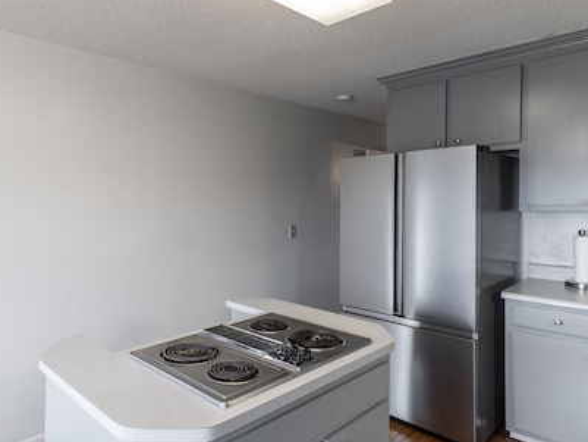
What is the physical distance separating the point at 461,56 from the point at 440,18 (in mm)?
687

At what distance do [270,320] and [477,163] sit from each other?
152 centimetres

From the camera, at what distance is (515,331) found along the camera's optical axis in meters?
2.68

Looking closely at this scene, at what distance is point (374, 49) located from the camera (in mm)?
2677

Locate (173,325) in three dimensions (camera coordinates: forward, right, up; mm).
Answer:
(3066, -877, -756)

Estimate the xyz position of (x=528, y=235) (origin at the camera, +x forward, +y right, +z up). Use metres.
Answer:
(3.14, 1.57, -0.10)

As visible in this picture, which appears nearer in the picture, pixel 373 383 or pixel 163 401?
pixel 163 401

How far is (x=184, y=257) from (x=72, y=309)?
34.0 inches

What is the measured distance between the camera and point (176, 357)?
1.39 meters

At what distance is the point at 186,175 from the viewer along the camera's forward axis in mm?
3142

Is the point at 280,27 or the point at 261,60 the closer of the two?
the point at 280,27

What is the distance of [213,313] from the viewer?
3.37 m

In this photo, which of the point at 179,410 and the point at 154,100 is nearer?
the point at 179,410

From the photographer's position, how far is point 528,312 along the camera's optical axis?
263 cm

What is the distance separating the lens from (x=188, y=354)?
143cm

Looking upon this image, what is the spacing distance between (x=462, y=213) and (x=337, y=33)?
1228 millimetres

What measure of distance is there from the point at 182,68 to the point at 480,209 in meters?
2.08

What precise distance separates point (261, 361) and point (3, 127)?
192 cm

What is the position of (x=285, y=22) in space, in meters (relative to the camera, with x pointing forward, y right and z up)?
(2.25, -0.05, 1.01)

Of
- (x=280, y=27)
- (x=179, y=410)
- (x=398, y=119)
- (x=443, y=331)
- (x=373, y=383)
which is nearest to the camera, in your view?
(x=179, y=410)

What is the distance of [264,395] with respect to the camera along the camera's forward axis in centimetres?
118

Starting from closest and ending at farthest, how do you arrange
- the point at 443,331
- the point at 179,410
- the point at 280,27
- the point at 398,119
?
the point at 179,410, the point at 280,27, the point at 443,331, the point at 398,119

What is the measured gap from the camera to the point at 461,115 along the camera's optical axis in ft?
9.85
